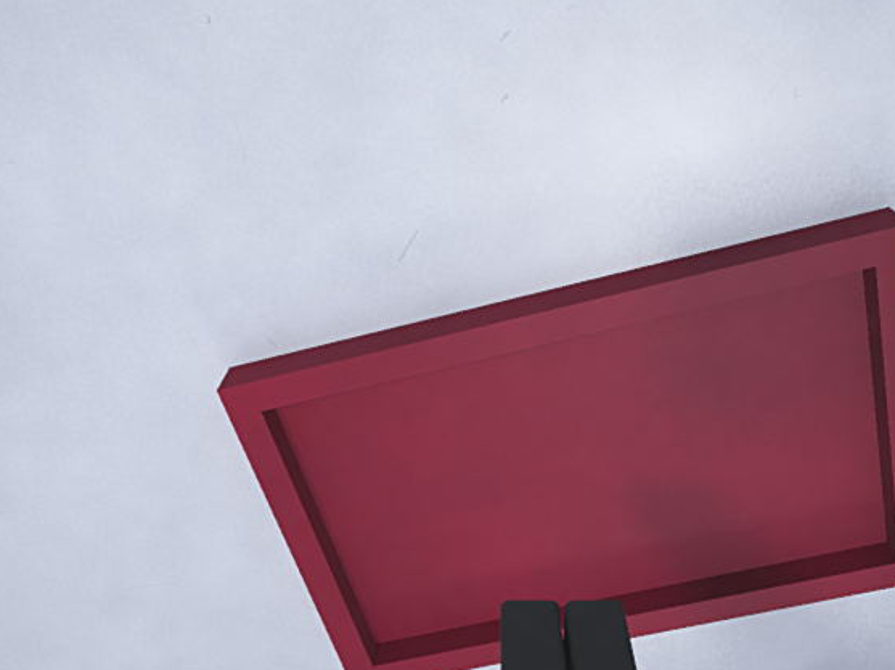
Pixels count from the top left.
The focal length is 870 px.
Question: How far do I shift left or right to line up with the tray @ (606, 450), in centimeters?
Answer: Right: 2.0 cm

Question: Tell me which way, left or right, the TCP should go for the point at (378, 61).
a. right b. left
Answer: b.

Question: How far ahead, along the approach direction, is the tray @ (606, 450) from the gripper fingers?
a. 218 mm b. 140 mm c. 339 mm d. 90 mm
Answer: d.

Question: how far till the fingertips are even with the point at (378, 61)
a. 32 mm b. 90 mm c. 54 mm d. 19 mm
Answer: b.

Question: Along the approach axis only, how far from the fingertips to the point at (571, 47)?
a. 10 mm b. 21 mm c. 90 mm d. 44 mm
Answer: c.

